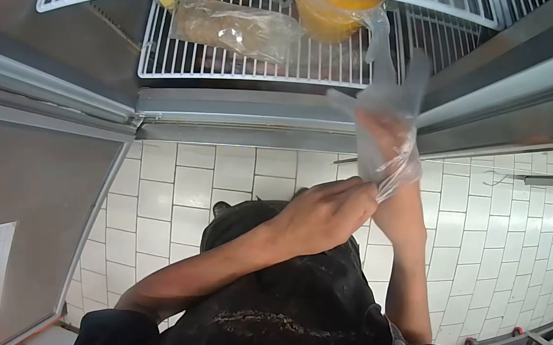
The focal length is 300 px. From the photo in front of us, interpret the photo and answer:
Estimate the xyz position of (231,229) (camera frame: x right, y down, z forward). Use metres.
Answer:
(-0.076, 0.097, 0.495)

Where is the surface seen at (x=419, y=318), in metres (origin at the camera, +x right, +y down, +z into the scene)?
(0.209, 0.207, 0.350)

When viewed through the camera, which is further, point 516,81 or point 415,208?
point 415,208

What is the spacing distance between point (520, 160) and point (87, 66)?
6.483 feet

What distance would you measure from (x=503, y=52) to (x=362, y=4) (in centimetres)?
21.8

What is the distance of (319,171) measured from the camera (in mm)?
1385

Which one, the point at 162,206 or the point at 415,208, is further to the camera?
the point at 162,206

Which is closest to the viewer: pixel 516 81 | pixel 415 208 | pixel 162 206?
pixel 516 81

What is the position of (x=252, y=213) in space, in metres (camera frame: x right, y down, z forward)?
(-0.042, 0.073, 0.524)

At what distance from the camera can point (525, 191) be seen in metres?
1.323

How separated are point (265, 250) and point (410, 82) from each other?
254mm

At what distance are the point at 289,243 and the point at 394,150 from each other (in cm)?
15.3

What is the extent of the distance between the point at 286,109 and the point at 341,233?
362 mm

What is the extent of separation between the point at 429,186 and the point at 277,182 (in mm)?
781

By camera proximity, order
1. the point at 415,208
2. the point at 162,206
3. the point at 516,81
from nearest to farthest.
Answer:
1. the point at 516,81
2. the point at 415,208
3. the point at 162,206

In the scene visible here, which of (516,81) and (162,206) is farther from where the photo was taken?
(162,206)

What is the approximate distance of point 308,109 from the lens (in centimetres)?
58.6

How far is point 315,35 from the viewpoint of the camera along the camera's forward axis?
49.4 centimetres

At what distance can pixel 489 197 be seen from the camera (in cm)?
134.2

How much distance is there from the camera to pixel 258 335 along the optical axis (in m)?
0.228

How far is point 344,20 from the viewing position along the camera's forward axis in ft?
1.236

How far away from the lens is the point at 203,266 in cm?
35.5

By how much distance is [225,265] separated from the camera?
349 millimetres
